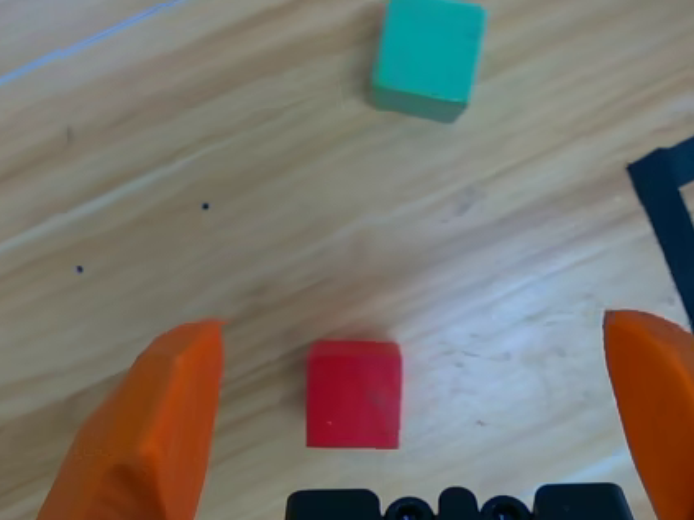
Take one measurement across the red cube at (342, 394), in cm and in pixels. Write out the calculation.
Actual size ≈ 3.9 cm
Opposite edges: (305, 394), (401, 394)
Size in the image = 401 - 305 = 96 px
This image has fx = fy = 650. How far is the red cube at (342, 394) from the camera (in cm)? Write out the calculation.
Distance from the camera = focal length * actual size / size in the image = 650 * 3.9 / 96 = 26.4 cm
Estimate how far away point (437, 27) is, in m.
0.26
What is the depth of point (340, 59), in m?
0.30
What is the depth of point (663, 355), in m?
0.11
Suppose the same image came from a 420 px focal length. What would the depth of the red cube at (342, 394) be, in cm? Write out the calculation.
Distance from the camera = focal length * actual size / size in the image = 420 * 3.9 / 96 = 17.1 cm
